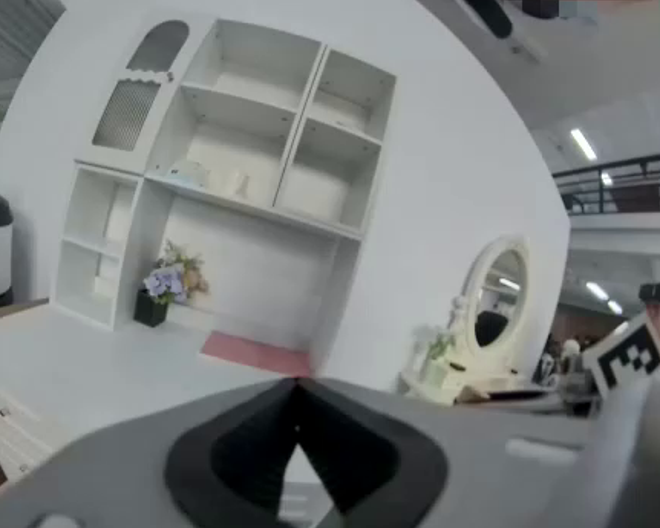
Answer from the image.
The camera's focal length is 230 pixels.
Operator: Find which of point (261, 173) and point (204, 374) lies farther from the camera.
Robot: point (261, 173)
Operator: Along the viewing direction, how far away is point (444, 121) (inches)?
Robot: roughly 40.4 in
Operator: Any idea how far point (435, 251) is from point (204, 374) (inches)?
Robot: roughly 41.0 in
Operator: nearer the camera? point (362, 250) or point (435, 251)
Robot: point (362, 250)
Operator: Between point (135, 205) and point (258, 78), what's the distance (inches)?
Robot: roughly 28.5 in
Operator: Estimate the distance between the camera and point (135, 205). Answer in inches.
Robot: roughly 20.3 in
